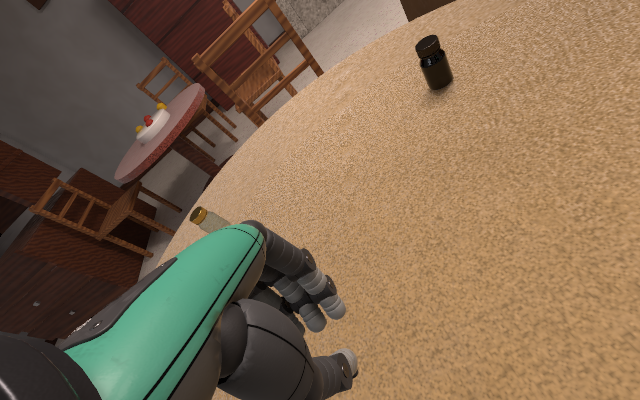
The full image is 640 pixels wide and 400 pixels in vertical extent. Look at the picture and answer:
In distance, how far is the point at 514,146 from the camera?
1.288 ft

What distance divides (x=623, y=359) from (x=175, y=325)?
348 millimetres

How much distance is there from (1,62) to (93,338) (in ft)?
17.849

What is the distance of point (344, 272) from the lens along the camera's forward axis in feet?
1.459

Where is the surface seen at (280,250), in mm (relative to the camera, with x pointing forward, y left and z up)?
(151, 21, -27)

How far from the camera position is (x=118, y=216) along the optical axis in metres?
2.381

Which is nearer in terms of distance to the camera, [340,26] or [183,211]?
[183,211]

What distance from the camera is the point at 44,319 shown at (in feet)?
8.131

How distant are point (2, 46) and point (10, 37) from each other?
0.161m

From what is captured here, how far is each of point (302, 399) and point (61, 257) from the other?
2.977 meters

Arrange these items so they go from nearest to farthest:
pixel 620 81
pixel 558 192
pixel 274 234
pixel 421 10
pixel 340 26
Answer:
pixel 274 234 → pixel 558 192 → pixel 620 81 → pixel 421 10 → pixel 340 26

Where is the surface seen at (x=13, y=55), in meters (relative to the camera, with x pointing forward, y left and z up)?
(3.460, 3.774, 1.779)

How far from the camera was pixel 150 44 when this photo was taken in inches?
147.64

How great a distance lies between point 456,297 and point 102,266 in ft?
9.825

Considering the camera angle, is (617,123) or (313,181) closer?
(617,123)

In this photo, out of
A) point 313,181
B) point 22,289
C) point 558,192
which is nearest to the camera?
point 558,192

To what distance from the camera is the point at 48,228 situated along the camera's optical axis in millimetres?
2287

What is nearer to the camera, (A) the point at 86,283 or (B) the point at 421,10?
(B) the point at 421,10

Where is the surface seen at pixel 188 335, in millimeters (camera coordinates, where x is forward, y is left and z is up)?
(74, 35, -36)

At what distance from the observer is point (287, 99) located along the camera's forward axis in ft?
9.566

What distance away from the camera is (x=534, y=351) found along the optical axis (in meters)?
0.269

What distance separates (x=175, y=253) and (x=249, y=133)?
238.6 cm

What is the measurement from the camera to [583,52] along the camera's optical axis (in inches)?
16.09
